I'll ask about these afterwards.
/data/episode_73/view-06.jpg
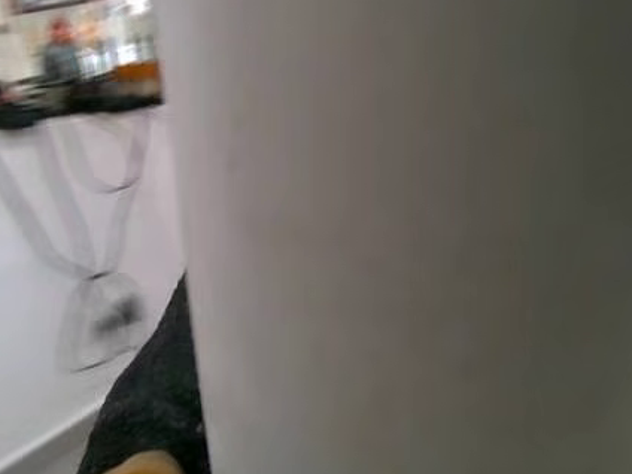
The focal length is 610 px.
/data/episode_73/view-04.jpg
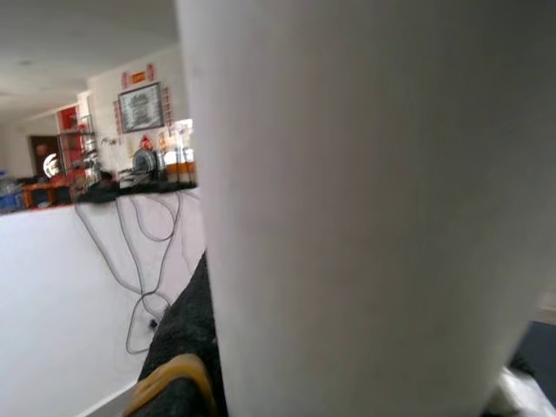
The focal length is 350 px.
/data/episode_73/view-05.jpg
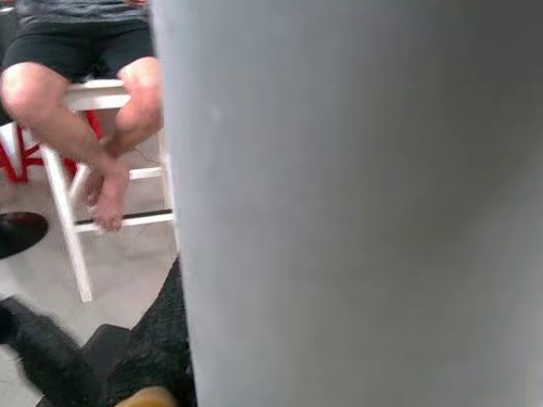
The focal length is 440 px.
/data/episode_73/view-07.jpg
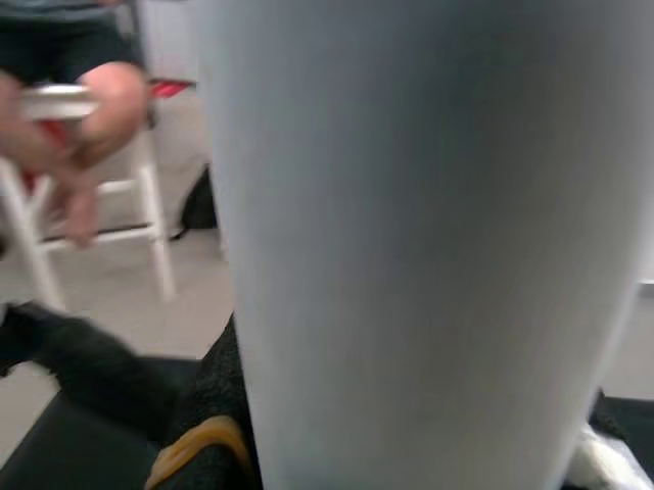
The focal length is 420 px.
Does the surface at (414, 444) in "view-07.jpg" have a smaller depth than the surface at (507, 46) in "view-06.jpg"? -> nope
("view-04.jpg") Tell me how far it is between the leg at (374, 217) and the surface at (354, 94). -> 0.015 meters
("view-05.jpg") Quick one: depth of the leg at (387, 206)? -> 0.043 meters
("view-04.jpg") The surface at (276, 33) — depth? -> 0.038 meters
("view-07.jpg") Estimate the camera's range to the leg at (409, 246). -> 0.048 meters
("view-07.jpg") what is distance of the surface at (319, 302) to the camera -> 0.054 meters
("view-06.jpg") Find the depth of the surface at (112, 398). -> 0.077 meters
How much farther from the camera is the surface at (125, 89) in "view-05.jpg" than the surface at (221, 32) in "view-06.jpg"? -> 1.028 meters
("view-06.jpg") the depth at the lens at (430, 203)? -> 0.047 meters
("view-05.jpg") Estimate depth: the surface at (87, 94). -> 1.065 meters
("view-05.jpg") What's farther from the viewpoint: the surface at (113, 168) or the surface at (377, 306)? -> the surface at (113, 168)
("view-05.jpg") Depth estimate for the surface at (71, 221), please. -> 1.123 meters
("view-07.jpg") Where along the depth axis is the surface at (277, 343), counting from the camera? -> 0.060 meters
